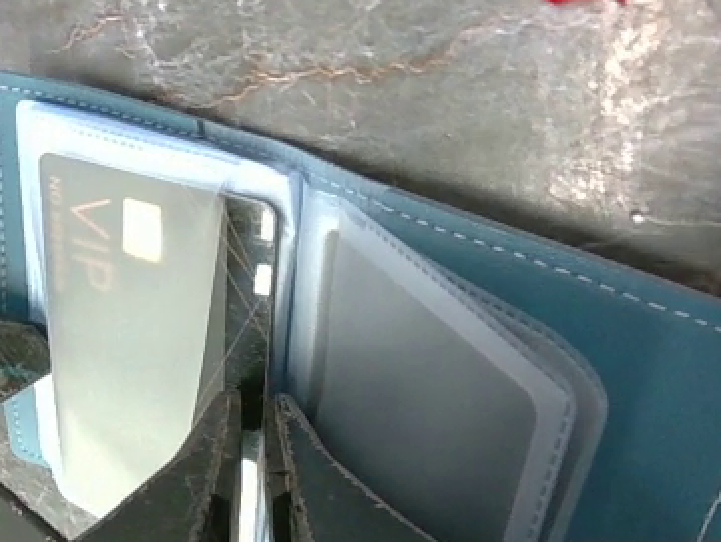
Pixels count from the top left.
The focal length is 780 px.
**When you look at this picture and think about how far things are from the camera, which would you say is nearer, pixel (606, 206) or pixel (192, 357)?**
Pixel (606, 206)

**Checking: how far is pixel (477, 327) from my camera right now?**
0.115 m

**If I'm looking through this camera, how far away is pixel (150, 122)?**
0.152 m

